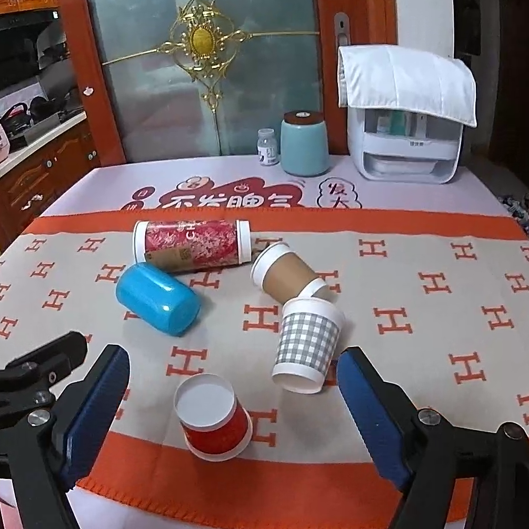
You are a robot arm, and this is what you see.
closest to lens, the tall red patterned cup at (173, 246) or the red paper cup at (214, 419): The red paper cup.
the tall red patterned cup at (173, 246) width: 7.3 cm.
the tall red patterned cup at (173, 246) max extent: 17.3 cm.
